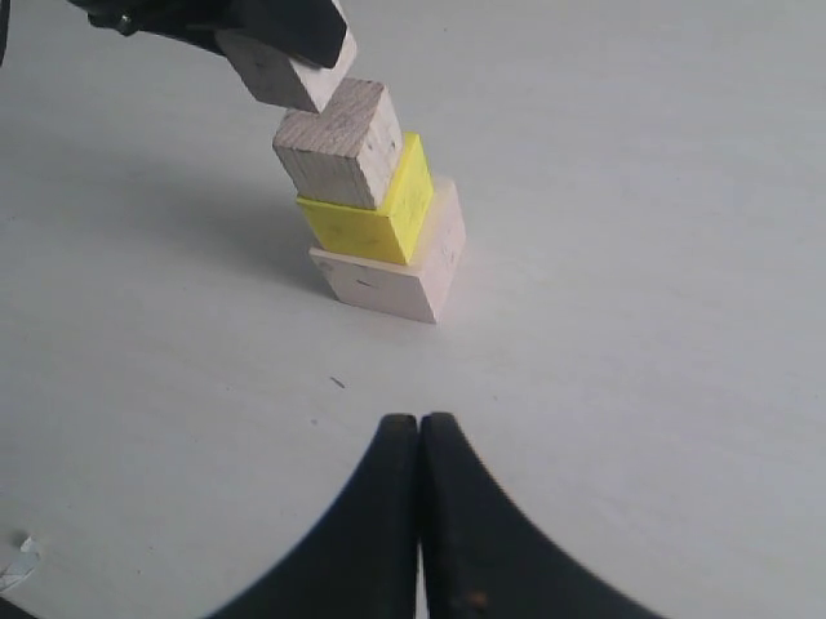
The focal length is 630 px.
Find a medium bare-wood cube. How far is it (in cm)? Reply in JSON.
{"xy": [340, 154], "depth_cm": 31.8}
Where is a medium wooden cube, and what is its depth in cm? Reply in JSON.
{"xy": [414, 290], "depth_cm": 42.7}
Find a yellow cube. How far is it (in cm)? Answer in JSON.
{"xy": [382, 235], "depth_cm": 37.9}
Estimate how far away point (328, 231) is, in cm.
39.7
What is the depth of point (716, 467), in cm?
39.2
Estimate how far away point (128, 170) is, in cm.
61.4
